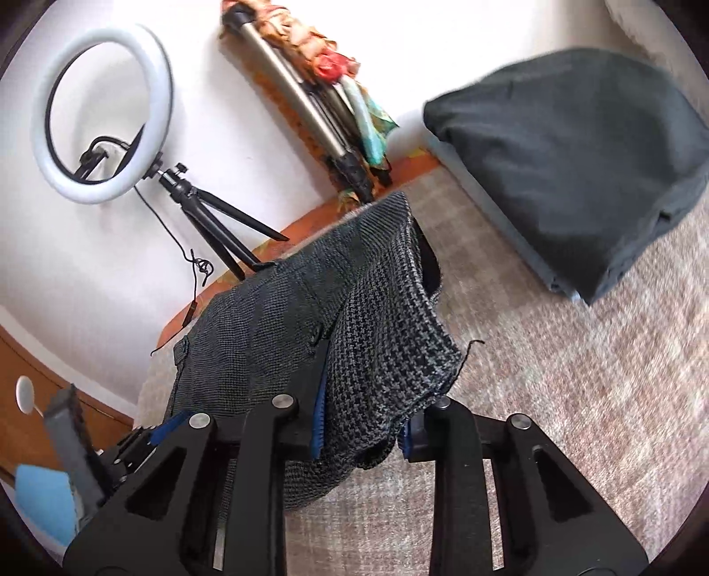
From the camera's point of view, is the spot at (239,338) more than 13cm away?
yes
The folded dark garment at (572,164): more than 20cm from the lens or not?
no
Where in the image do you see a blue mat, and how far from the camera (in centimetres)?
no blue mat in this image
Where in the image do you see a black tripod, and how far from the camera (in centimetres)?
(188,198), 26.1cm
